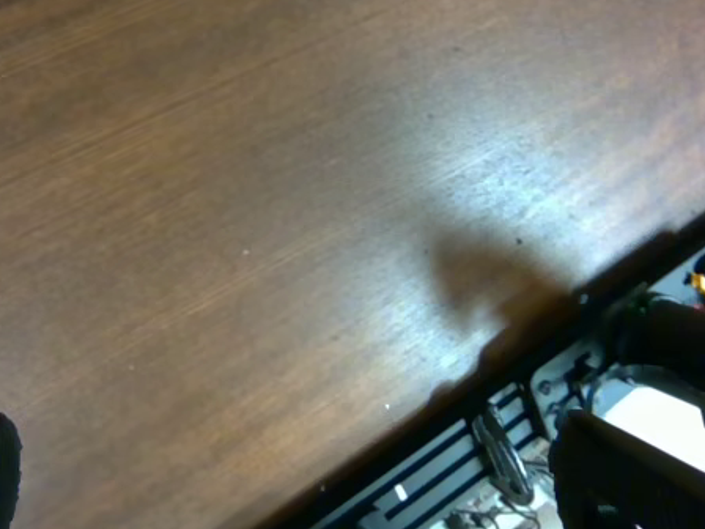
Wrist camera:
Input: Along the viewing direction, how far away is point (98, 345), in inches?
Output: Somewhere near 10.4 inches.
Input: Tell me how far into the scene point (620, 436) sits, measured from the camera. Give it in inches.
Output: About 3.2 inches.
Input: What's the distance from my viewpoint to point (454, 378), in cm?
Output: 36.6 centimeters or so.
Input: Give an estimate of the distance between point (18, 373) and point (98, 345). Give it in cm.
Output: Around 4.2 centimeters, point to point.
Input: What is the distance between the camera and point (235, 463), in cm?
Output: Roughly 30.9 centimeters.
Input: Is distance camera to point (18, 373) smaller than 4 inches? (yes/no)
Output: no
